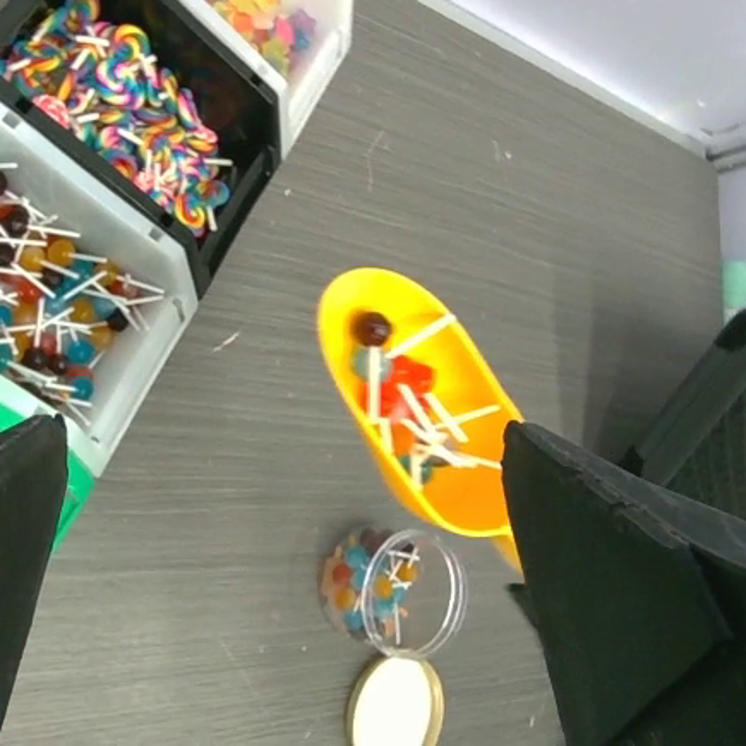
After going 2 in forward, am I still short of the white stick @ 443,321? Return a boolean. True
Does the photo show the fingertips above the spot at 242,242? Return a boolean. False.
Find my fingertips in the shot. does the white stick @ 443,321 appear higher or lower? Higher.
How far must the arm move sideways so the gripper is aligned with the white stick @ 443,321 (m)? 0.058 m right.
